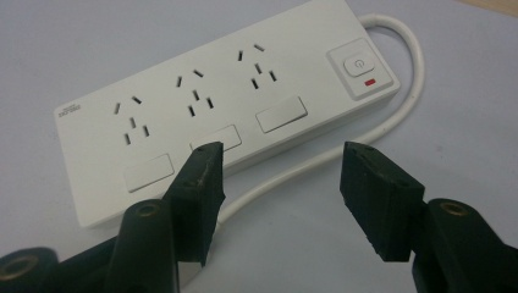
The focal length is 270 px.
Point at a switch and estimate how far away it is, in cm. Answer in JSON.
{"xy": [288, 111], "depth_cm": 16.2}
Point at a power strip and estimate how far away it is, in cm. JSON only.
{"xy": [262, 89], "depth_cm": 16.8}
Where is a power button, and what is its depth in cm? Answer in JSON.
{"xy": [358, 64], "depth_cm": 16.5}
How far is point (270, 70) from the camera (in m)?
0.17
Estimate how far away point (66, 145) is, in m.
0.17
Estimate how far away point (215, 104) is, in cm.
16.8
